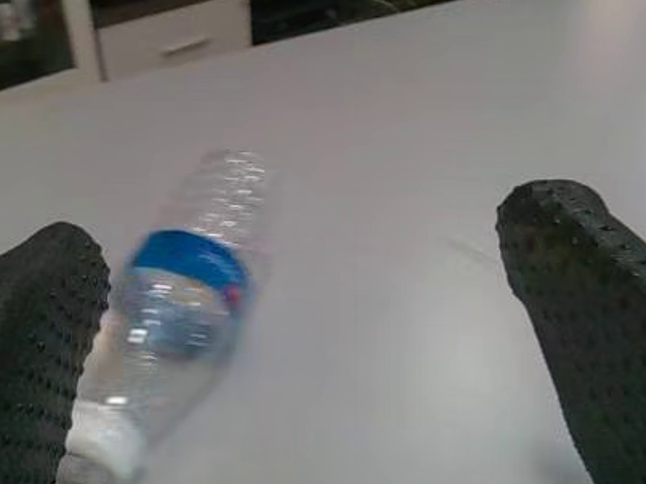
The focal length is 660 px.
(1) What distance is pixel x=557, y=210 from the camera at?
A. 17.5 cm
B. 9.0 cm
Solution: B. 9.0 cm
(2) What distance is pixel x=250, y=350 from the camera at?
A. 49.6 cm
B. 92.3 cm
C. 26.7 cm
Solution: C. 26.7 cm
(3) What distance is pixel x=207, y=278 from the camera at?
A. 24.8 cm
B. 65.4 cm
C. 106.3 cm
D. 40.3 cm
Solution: A. 24.8 cm
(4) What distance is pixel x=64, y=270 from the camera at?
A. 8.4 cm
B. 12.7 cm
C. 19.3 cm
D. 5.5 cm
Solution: A. 8.4 cm
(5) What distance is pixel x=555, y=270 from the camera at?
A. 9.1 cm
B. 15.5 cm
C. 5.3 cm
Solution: A. 9.1 cm
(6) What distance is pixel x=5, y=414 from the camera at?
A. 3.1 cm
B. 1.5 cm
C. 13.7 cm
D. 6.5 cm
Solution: D. 6.5 cm
